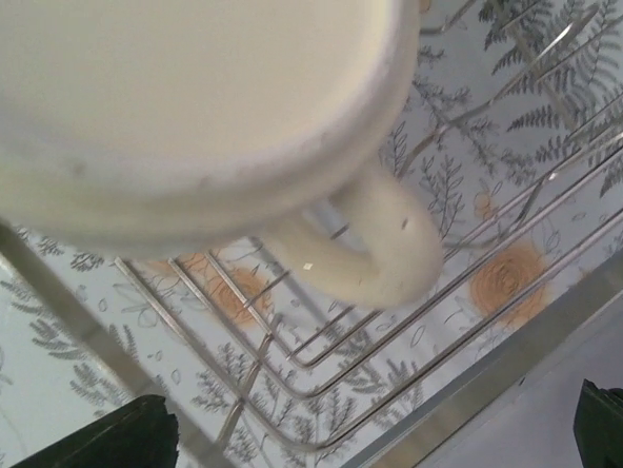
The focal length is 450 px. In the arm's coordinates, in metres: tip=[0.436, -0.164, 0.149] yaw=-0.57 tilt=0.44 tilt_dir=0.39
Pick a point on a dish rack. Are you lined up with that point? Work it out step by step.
Dish rack: at (608, 120)
Spot straight below the gripper: (317, 303)
Gap right in the picture ≈ 0.163 m
Gap up in the picture ≈ 0.095 m
Picture right, in the arm's axes = (cos(yaw), sin(yaw)) = (cos(-0.57), sin(-0.57)) = (0.842, -0.540)
Picture up, in the arm's axes = (-sin(yaw), cos(yaw)) = (0.540, 0.842)
Move = gap right · picture right + gap up · picture up = 0.163 · (0.842, -0.540) + 0.095 · (0.540, 0.842) = (0.189, -0.008) m
Goal = tip + move = (0.436, -0.164) + (0.189, -0.008) = (0.625, -0.172) m
Length of the move = √(0.189² + (-0.008)²) = 0.189 m
Lined up (within 0.02 m)? 0.189 ≥ 0.02, so no
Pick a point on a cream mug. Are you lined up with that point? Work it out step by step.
Cream mug: at (149, 123)
Spot straight below the gripper: (317, 303)
Gap right in the picture ≈ -0.039 m
Gap up in the picture ≈ 0.056 m
Picture right, in the arm's axes = (cos(yaw), sin(yaw)) = (cos(-0.57), sin(-0.57)) = (0.842, -0.540)
Picture up, in the arm's axes = (-sin(yaw), cos(yaw)) = (0.540, 0.842)
Move = gap right · picture right + gap up · picture up = -0.039 · (0.842, -0.540) + 0.056 · (0.540, 0.842) = (-0.003, 0.068) m
Goal = tip + move = (0.436, -0.164) + (-0.003, 0.068) = (0.433, -0.096) m
Length of the move = √((-0.003)² + 0.068²) = 0.068 m
Lined up (within 0.02 m)? 0.068 ≥ 0.02, so no
